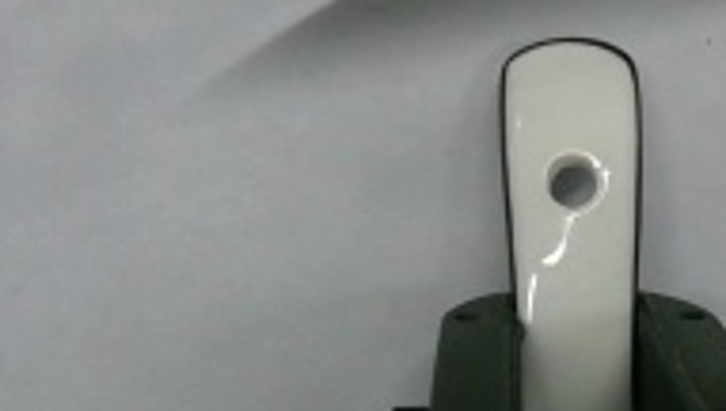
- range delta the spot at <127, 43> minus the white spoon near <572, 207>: 0.030 m
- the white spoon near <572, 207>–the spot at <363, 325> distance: 0.035 m
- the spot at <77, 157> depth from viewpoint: 0.117 m
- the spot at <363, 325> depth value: 0.110 m
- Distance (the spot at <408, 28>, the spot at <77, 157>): 0.047 m
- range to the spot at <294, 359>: 0.111 m
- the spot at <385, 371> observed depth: 0.109 m
